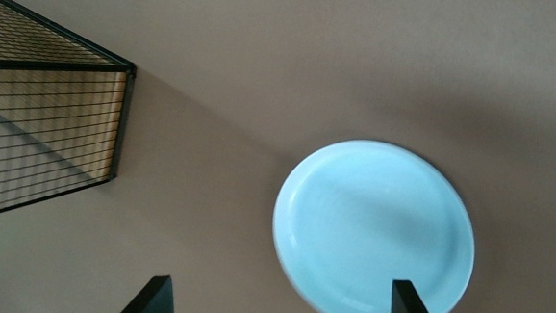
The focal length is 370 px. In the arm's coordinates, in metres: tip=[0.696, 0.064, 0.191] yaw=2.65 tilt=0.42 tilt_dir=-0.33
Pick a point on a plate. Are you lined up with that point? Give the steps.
Plate: pixel (368, 216)
Going straight down, the gripper lands at: (380, 183)
Gap right in the image: about -0.011 m
Gap up in the image: about -0.033 m
Image right, in the arm's axes = (cos(yaw), sin(yaw)) = (cos(2.65), sin(2.65)) = (-0.882, 0.472)
Image up, in the arm's axes = (-sin(yaw), cos(yaw)) = (-0.472, -0.882)
Move = gap right * image right + gap up * image up = -0.011 * (-0.882, 0.472) + (-0.033) * (-0.472, -0.882) = (0.025, 0.024) m
Goal = tip + move = (0.696, 0.064) + (0.025, 0.024) = (0.721, 0.088) m
Length of the move = sqrt(0.025^2 + 0.024^2) = 0.035 m
Lined up (within 0.02 m)? 0.035 >= 0.02, so no
